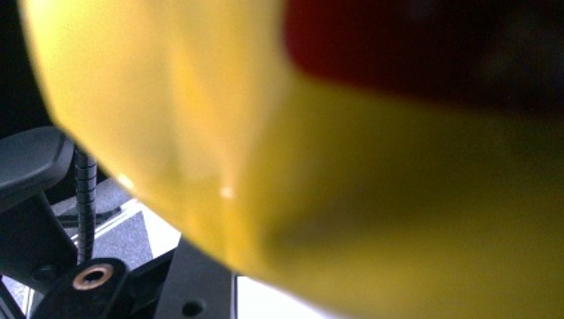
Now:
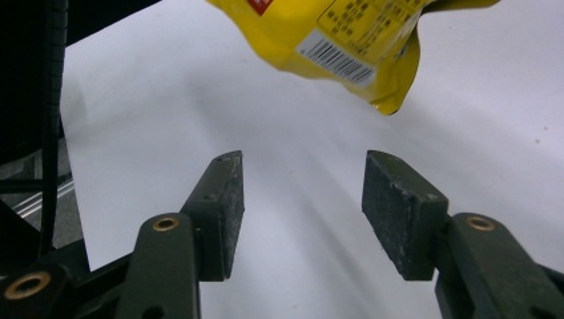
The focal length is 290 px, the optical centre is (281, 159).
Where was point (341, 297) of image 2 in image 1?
out of view
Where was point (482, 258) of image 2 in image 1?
on the gripper
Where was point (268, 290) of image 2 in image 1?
out of view
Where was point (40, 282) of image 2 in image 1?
on the gripper
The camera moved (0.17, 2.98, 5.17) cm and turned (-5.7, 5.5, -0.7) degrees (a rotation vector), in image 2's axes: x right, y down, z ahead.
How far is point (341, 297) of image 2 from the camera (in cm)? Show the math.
In image 1: out of view, so can't triangulate
Depth ≈ 13.3 cm
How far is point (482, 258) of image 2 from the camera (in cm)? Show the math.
In image 1: it moves with the camera, so can't triangulate
Depth ≈ 5.6 cm
